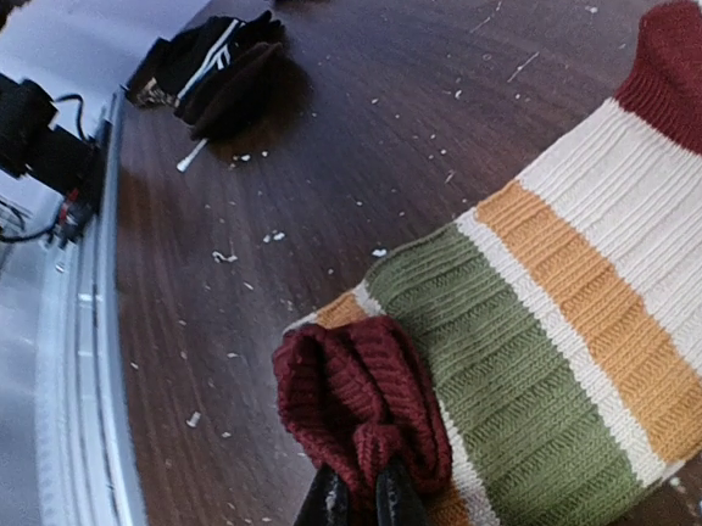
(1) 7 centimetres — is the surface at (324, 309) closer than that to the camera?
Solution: no
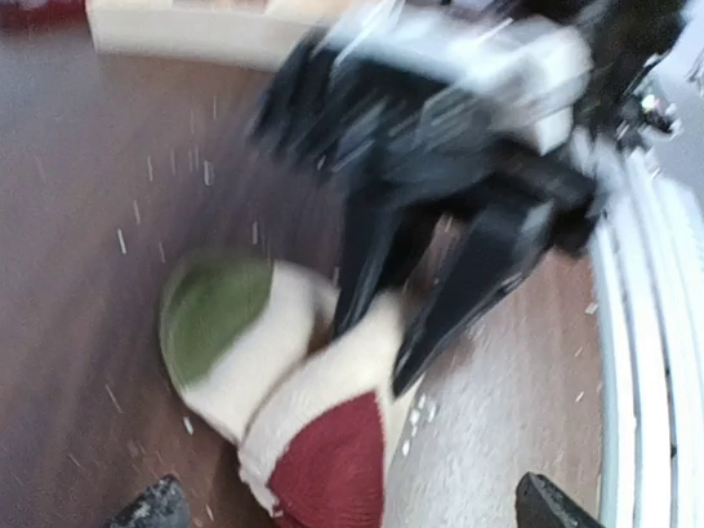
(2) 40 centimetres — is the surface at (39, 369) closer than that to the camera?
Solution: yes
